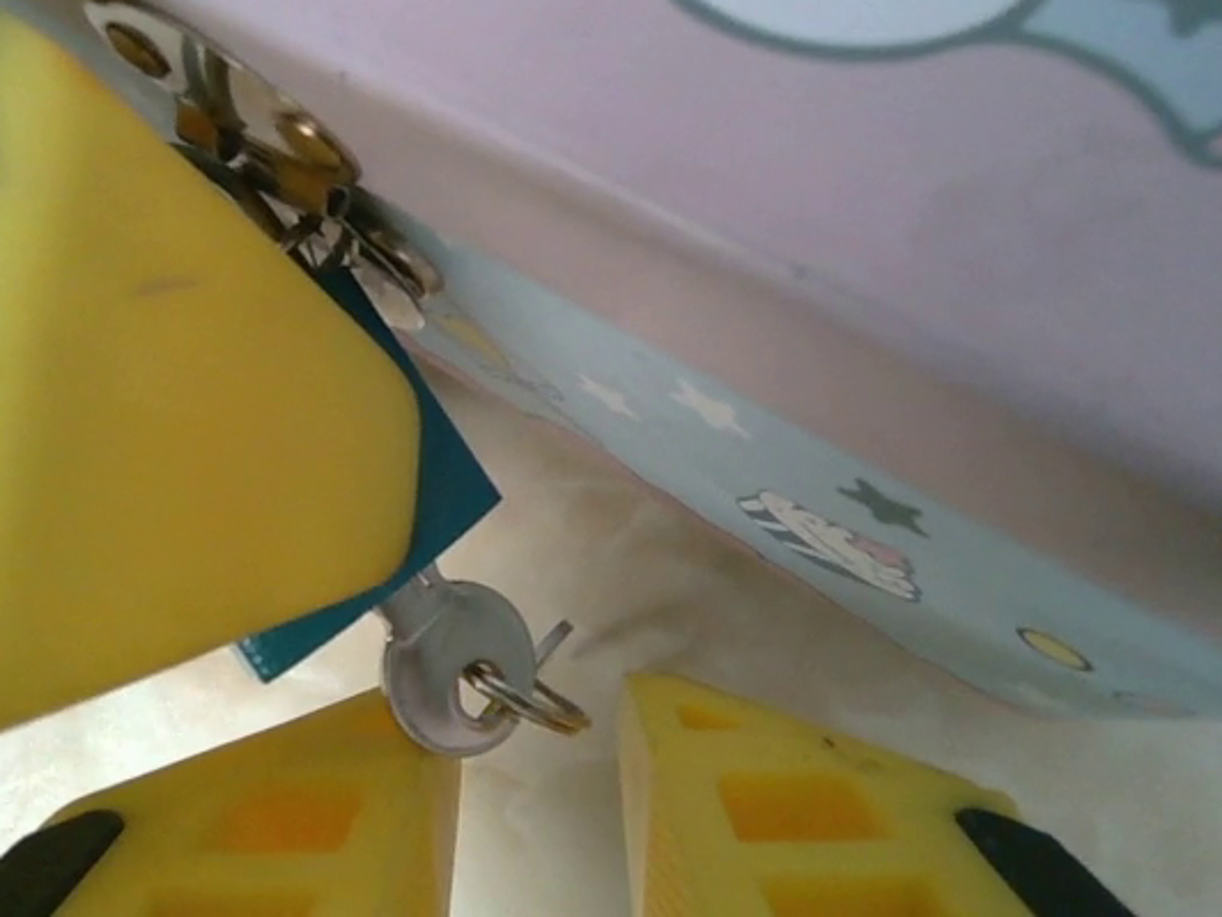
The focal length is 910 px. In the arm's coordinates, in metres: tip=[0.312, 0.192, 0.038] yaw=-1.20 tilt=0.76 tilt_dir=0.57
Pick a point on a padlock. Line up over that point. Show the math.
Padlock: at (428, 488)
Spot straight below the gripper: (544, 716)
Error right in the image ≈ -0.004 m
Error up in the image ≈ 0.020 m
Image right, in the arm's axes = (cos(yaw), sin(yaw)) = (cos(-1.20), sin(-1.20)) = (0.362, -0.932)
Image up, in the arm's axes = (-sin(yaw), cos(yaw)) = (0.932, 0.362)
Move = error right × image right + error up × image up = -0.004 × (0.362, -0.932) + 0.020 × (0.932, 0.362) = (0.017, 0.011) m
New position = tip + move = (0.312, 0.192) + (0.017, 0.011) = (0.329, 0.203) m
Distance to move = √(0.017² + 0.011²) = 0.02025 m
Lined up before moving (within 0.02 m)? 0.02025 ≥ 0.02, so no
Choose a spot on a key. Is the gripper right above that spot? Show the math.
Key: at (458, 667)
Spot straight below the gripper: (544, 716)
Error right in the image ≈ -0.003 m
Error up in the image ≈ 0.006 m
Image right, in the arm's axes = (cos(yaw), sin(yaw)) = (cos(-1.20), sin(-1.20)) = (0.362, -0.932)
Image up, in the arm's axes = (-sin(yaw), cos(yaw)) = (0.932, 0.362)
Move = error right × image right + error up × image up = -0.003 × (0.362, -0.932) + 0.006 × (0.932, 0.362) = (0.005, 0.005) m
New position = tip + move = (0.312, 0.192) + (0.005, 0.005) = (0.317, 0.197) m
Distance to move = √(0.005² + 0.005²) = 0.007 m
Lined up (within 0.02 m)? 0.007 < 0.02, so yes
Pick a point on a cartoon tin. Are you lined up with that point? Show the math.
Cartoon tin: at (837, 162)
Spot straight below the gripper: (544, 716)
Error right in the image ≈ 0.026 m
Error up in the image ≈ 0.030 m
Image right, in the arm's axes = (cos(yaw), sin(yaw)) = (cos(-1.20), sin(-1.20)) = (0.362, -0.932)
Image up, in the arm's axes = (-sin(yaw), cos(yaw)) = (0.932, 0.362)
Move = error right × image right + error up × image up = 0.026 × (0.362, -0.932) + 0.030 × (0.932, 0.362) = (0.037, -0.013) m
New position = tip + move = (0.312, 0.192) + (0.037, -0.013) = (0.349, 0.179) m
Distance to move = √(0.037² + (-0.013)²) = 0.039 m
Lined up (within 0.02 m)? 0.039 ≥ 0.02, so no
